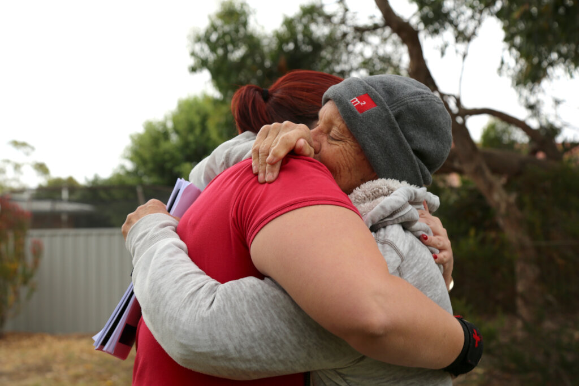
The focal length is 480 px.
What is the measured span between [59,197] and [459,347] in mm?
11363

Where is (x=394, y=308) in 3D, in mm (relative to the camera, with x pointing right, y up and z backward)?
(176, -194, -807)

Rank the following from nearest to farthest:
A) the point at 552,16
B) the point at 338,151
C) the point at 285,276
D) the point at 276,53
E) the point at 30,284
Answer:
the point at 285,276, the point at 338,151, the point at 552,16, the point at 276,53, the point at 30,284

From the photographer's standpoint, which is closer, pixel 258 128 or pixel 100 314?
pixel 258 128

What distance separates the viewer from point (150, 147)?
982 inches

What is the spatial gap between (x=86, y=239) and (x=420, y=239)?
35.2 feet

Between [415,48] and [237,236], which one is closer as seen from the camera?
[237,236]

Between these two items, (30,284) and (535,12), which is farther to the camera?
(30,284)

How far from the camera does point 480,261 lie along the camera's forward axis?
555cm

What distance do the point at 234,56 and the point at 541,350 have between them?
4968mm

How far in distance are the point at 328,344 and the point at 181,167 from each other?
2298cm

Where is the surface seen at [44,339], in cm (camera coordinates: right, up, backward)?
(-500, -300, -987)

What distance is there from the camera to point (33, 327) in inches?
417

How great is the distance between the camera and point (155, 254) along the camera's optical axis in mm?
1078

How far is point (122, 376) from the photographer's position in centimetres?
716

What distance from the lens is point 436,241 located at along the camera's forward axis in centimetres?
124

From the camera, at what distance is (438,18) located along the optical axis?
5.22 meters

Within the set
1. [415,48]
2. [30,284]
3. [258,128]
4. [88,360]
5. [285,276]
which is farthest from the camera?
[30,284]

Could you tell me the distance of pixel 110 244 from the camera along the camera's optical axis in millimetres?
10703

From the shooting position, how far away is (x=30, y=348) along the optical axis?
9.05 metres

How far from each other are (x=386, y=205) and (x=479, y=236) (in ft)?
17.0

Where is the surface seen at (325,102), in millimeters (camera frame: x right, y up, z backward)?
(101, 256, -1356)

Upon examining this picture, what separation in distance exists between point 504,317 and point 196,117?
20.7 m
